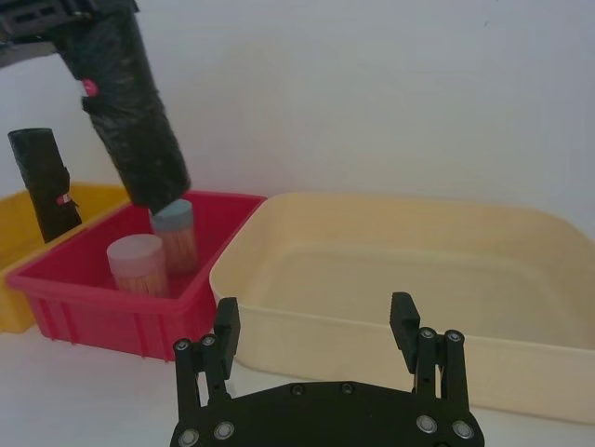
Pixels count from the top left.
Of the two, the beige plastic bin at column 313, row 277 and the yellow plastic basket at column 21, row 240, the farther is the yellow plastic basket.
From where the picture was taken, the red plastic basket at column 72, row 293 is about 0.302 meters away.
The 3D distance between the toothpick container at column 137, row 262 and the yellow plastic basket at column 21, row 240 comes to 0.306 meters.
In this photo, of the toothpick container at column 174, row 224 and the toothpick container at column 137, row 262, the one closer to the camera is the toothpick container at column 137, row 262.
